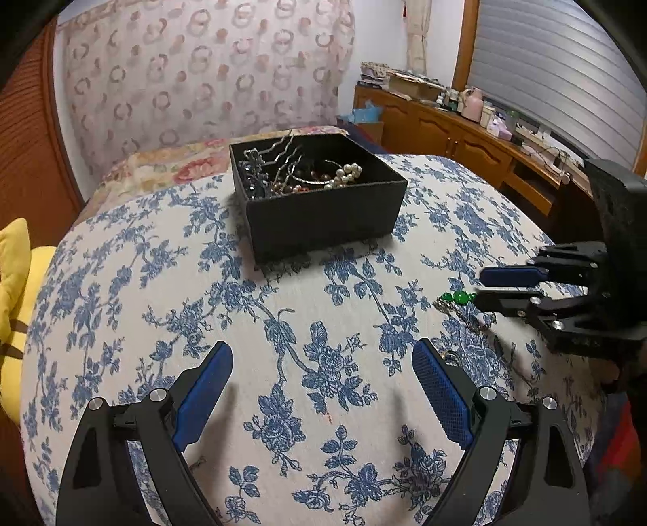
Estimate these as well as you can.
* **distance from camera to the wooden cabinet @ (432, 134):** 129.6 centimetres.
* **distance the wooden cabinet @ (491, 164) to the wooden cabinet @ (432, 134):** 46.3 centimetres.
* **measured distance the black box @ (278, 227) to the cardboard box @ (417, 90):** 175.7 centimetres.
